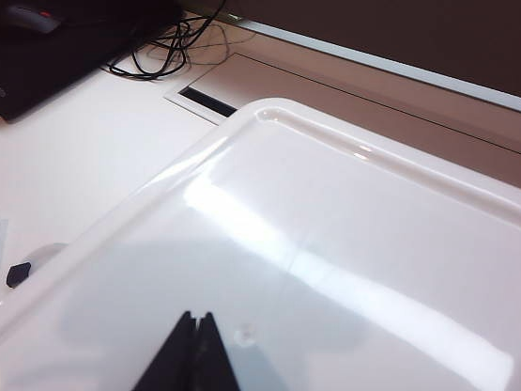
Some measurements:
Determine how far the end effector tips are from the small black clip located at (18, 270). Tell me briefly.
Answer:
Around 272 millimetres, I'd say.
